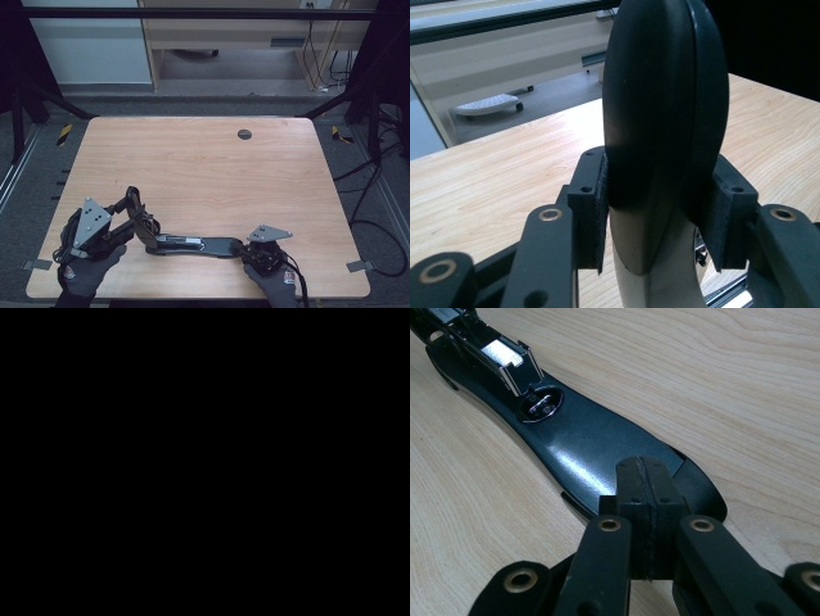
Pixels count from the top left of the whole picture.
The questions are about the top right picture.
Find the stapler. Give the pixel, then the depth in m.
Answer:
(663, 127), 0.073 m

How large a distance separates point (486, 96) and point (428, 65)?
28.4 centimetres

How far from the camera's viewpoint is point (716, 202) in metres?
0.081

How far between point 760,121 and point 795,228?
488mm

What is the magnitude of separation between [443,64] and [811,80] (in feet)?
5.092

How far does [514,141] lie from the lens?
20.09 inches

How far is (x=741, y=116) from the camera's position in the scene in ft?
1.677

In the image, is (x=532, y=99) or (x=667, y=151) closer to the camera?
(x=667, y=151)

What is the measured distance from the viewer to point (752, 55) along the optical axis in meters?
1.284

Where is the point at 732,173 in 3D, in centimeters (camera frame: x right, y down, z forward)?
(3.6, 0.6, 8.4)

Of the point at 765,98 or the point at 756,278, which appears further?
the point at 765,98

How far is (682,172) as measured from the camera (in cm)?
7.5

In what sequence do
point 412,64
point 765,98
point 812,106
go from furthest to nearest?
point 412,64
point 765,98
point 812,106

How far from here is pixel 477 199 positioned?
0.393 metres

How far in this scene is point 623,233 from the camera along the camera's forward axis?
0.099m

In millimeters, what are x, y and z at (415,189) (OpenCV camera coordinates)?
(-303, 54, 425)

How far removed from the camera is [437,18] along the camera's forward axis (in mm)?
1043

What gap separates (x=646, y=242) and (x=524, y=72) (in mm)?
1568
